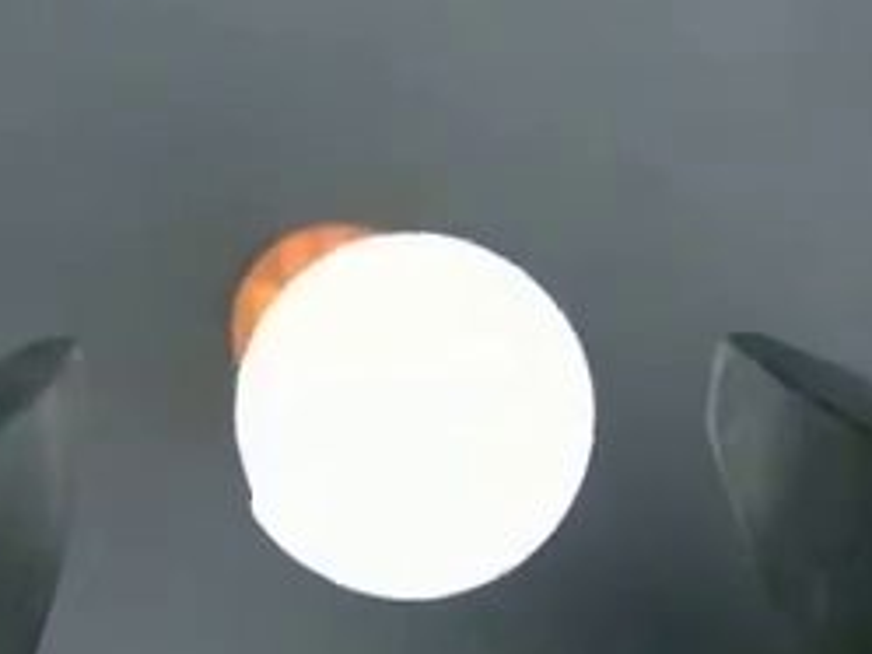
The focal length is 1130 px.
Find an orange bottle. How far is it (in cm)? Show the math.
Position in the image: (411, 410)
Edge pixels: (411, 232), (411, 599)
Size in the image = 599 − 232 = 367 px
Actual size ≈ 4.5 cm
Distance from the camera = focal length × actual size ÷ size in the image = 1130 × 4.5 ÷ 367 = 13.9 cm
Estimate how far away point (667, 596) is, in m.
0.213
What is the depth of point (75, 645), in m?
0.200
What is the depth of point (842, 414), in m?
0.085
